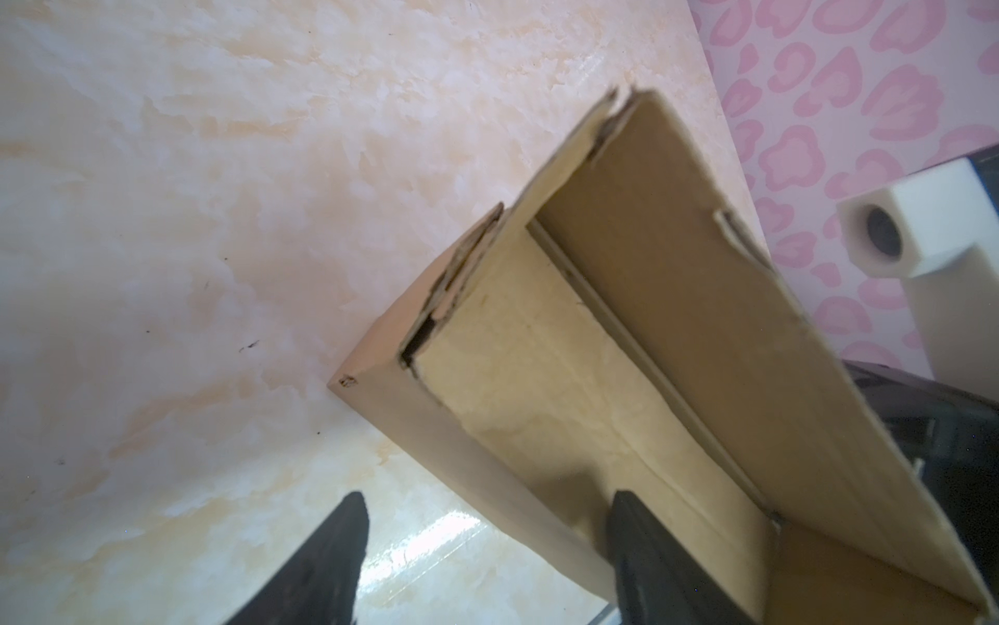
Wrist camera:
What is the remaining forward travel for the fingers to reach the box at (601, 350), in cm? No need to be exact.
3 centimeters

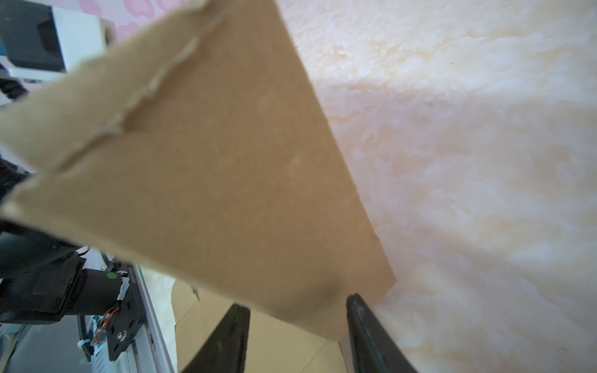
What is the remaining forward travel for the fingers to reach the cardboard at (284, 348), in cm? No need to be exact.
5 centimeters

